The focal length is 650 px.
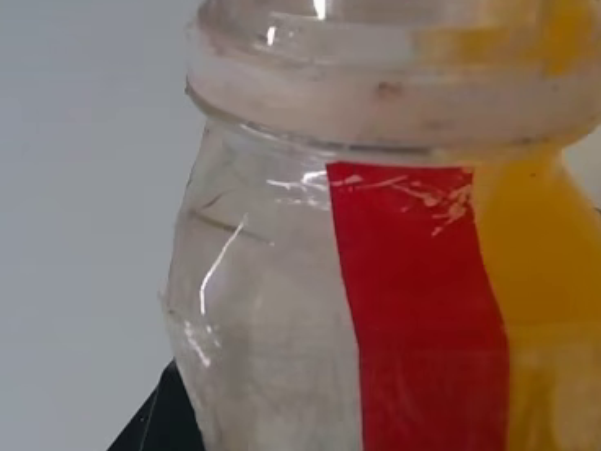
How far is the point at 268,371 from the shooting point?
2.37 inches

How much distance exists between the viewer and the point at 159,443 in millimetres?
63

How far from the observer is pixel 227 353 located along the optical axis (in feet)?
0.20

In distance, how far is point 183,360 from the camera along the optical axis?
0.210 feet

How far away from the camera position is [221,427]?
0.202 ft

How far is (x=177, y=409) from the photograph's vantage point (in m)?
0.07
